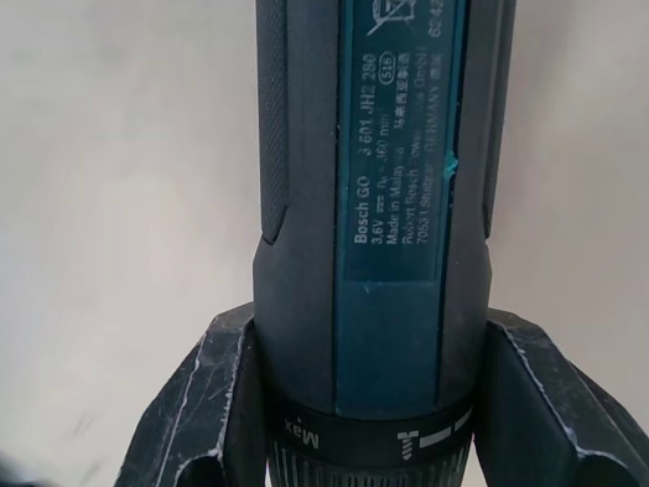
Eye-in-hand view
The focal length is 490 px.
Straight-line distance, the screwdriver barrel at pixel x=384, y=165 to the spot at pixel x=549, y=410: 0.04 m.
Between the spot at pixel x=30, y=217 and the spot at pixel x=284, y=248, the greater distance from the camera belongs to the spot at pixel x=30, y=217.
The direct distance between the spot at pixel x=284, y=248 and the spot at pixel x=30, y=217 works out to 0.08 m.
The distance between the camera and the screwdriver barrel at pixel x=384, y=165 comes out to 0.06 m.
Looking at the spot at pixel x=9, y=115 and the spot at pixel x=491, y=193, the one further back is the spot at pixel x=9, y=115.
